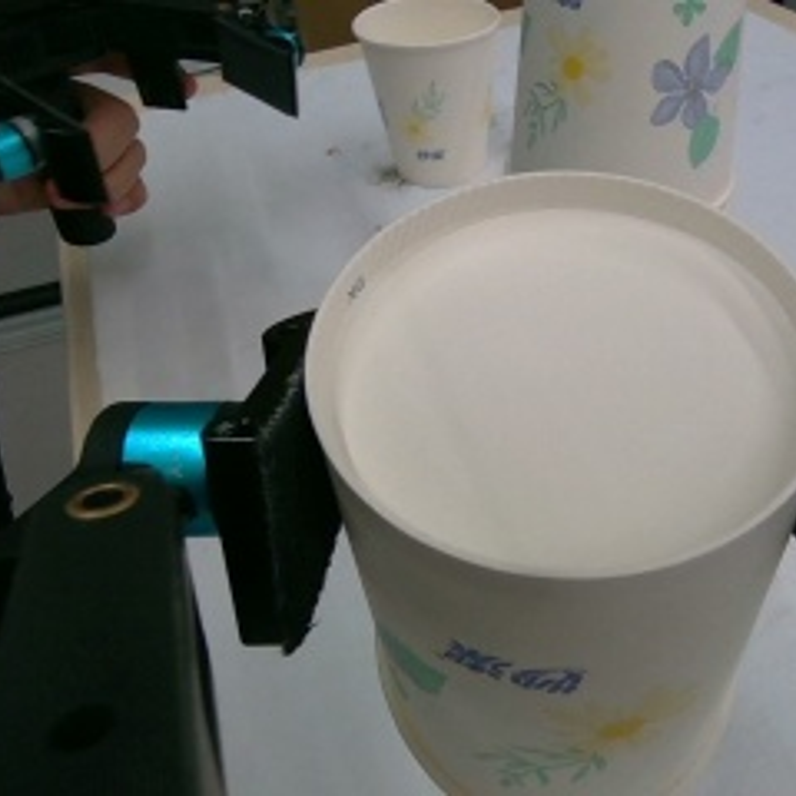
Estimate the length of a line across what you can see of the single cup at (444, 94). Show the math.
Real size ~ 6.0 cm
Endpoints: (376, 94), (492, 94)
Size in pixels = 492 - 376 = 116 px
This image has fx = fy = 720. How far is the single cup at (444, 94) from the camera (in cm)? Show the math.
Distance = focal length * real size / size in pixels = 720 * 6.0 / 116 = 37.2 cm
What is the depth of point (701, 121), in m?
0.19
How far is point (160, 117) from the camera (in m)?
0.48
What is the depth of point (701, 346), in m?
0.09
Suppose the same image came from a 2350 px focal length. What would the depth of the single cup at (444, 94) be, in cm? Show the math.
Distance = focal length * real size / size in pixels = 2350 * 6.0 / 116 = 121.6 cm
